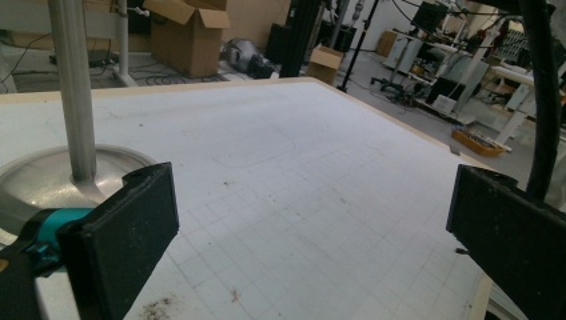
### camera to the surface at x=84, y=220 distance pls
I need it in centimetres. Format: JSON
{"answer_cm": 5.5}

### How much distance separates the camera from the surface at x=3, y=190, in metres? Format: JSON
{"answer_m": 0.239}

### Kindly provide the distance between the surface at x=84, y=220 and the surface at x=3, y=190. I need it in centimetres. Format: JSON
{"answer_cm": 26.8}

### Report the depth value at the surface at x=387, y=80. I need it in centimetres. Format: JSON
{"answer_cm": 360.0}

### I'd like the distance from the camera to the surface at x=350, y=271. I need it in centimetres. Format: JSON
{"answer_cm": 27.4}

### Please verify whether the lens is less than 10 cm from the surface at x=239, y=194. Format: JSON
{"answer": false}

